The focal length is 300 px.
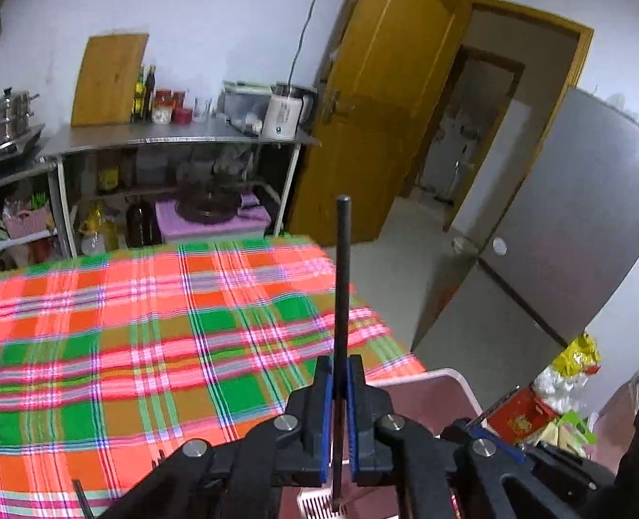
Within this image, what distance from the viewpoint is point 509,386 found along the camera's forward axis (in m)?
0.887

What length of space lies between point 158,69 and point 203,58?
221mm

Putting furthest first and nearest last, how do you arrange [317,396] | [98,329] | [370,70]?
[370,70]
[98,329]
[317,396]

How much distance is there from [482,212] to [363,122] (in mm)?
1722

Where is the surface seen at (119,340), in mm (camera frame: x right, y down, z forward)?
(-243, 90, 285)

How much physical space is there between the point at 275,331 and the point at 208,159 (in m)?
1.267

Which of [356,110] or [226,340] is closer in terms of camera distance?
[226,340]

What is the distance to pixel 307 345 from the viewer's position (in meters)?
0.370

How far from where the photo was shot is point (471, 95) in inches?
104.71

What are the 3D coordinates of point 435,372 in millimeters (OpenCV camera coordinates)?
(92, 89, 209)

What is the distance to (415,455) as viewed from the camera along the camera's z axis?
0.059 metres

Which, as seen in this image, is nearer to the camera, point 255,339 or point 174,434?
point 174,434

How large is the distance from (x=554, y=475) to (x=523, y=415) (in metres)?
1.236

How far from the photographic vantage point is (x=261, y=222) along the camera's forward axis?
134.9cm

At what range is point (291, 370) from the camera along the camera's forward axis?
0.334 metres

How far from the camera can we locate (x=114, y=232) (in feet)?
4.063

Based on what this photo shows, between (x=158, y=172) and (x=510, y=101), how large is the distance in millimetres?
2814

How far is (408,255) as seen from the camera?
2197 mm

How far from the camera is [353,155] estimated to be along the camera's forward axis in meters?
1.549

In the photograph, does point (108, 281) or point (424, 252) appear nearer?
point (108, 281)

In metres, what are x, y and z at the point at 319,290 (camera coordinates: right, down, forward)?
(-0.001, 0.049, 0.463)

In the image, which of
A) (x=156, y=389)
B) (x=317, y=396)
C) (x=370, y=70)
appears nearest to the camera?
(x=317, y=396)

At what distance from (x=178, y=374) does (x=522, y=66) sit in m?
3.162
